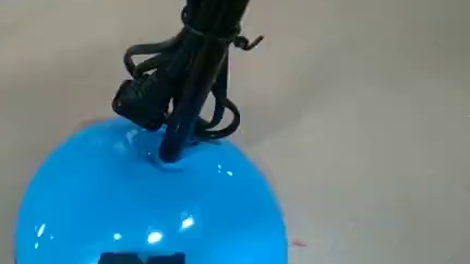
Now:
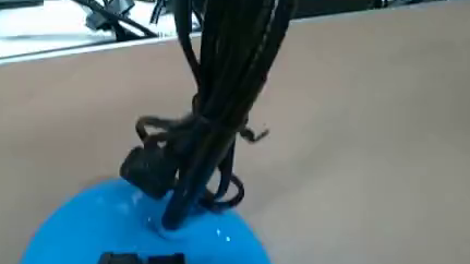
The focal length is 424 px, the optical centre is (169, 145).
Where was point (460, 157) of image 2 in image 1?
[448, 69]
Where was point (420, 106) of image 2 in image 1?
[407, 23]
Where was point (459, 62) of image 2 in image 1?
out of view
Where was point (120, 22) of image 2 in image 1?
out of view
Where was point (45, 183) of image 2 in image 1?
[42, 109]
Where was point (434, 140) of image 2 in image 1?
[422, 54]
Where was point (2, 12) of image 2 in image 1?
out of view
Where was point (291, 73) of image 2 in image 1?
out of view
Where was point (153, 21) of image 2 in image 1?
out of view
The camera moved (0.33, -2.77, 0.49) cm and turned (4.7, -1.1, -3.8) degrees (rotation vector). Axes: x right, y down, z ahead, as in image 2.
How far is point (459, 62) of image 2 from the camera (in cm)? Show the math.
Same point in image 1: out of view, so can't triangulate
Depth by eye ≈ 40.2 cm
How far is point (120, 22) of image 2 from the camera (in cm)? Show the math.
Same point in image 1: out of view, so can't triangulate
Depth by eye ≈ 33.5 cm
